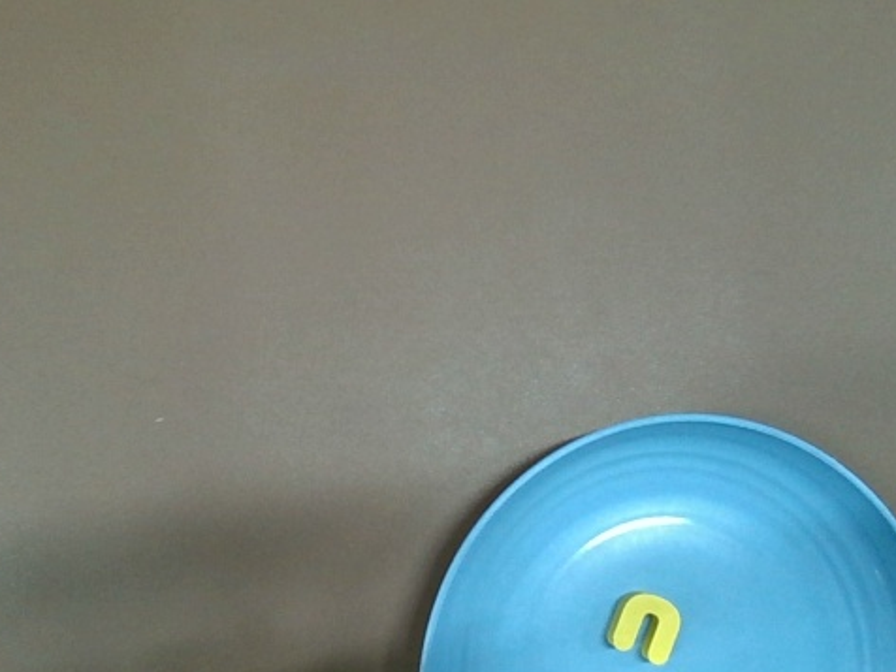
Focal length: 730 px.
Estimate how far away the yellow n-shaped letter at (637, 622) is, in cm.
27.0
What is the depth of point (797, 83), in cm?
30.6
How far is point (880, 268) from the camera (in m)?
0.30
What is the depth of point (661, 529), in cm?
27.9
